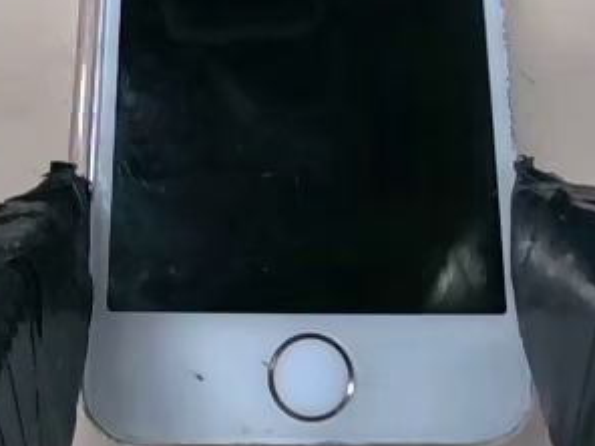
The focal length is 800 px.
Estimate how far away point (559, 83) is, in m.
0.12
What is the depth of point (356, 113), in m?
0.10
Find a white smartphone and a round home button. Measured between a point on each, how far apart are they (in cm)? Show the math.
White smartphone: pixel (294, 115), depth ≈ 10.5 cm
Round home button: pixel (312, 370), depth ≈ 9.6 cm
Offset across the image ≈ 3.1 cm
Depth offset = 10.5 − 9.6 = 0.9 cm
Distance = √(offset across the image² + depth offset²) = √(3.1² + 0.9²) = 3.2 cm
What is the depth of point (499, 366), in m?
0.10
